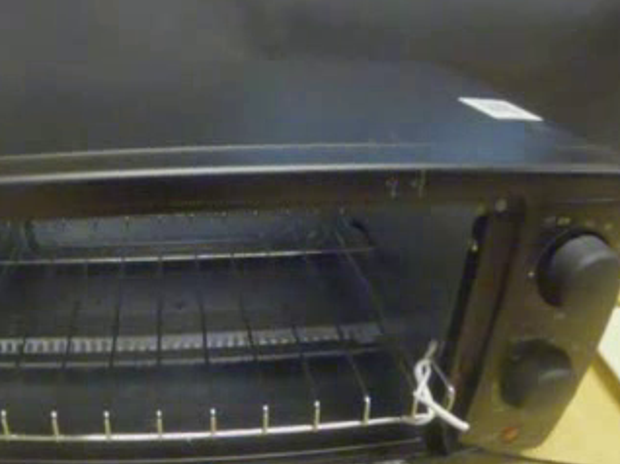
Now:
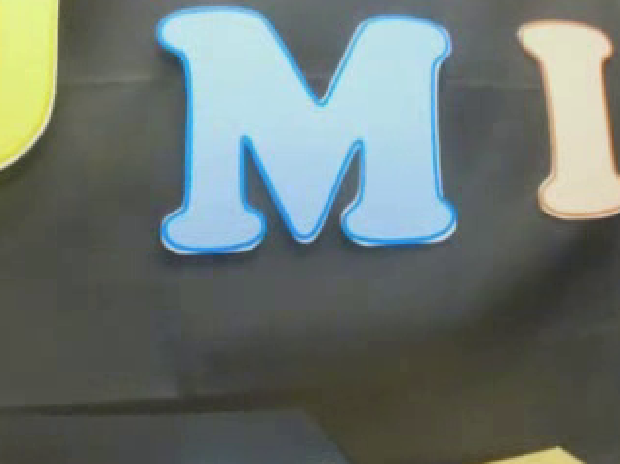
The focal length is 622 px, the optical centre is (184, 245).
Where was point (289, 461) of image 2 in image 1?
[434, 93]
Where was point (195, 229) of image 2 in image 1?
out of view
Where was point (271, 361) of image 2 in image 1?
[370, 44]
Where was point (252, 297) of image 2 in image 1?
out of view
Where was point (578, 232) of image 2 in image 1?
out of view
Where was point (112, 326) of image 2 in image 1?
out of view
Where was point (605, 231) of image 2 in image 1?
out of view
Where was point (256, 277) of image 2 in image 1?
out of view
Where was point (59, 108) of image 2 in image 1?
out of view
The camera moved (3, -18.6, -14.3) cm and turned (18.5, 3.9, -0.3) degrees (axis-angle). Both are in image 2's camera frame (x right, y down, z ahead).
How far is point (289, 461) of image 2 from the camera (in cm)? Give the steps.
Match in image 1: (434, 93)
Lens distortion: too large to triangulate
Depth: about 48.2 cm
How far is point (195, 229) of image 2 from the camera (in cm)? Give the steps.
Match in image 1: out of view, so can't triangulate
Depth: about 70.0 cm
